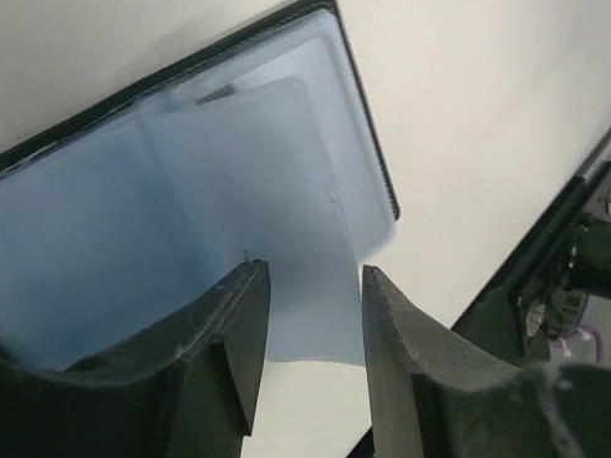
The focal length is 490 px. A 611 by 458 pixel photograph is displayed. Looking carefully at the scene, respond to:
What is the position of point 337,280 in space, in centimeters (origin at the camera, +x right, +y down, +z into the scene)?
(1.0, 1.6, 15.3)

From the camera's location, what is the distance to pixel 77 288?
136 millimetres

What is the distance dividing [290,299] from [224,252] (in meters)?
0.026

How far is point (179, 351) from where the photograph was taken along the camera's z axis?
0.263ft

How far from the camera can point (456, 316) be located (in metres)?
0.300

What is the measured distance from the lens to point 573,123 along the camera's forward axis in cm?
35.7

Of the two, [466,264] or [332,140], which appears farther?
[466,264]

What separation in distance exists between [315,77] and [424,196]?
10.4cm

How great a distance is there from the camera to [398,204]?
0.769ft

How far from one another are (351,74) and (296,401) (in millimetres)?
142

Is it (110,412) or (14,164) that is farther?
(14,164)

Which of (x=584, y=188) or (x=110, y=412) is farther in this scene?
(x=584, y=188)

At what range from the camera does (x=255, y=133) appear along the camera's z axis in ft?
0.435

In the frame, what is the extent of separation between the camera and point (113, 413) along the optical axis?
0.049 metres

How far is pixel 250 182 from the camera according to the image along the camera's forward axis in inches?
5.51

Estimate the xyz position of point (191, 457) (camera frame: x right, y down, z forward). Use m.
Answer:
(-0.018, 0.035, 0.075)

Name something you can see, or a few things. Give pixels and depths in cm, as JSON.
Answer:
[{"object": "card holder", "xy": [39, 252], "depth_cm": 12.8}, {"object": "credit card", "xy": [288, 214], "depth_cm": 14.3}]

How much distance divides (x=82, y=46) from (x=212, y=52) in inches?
1.50
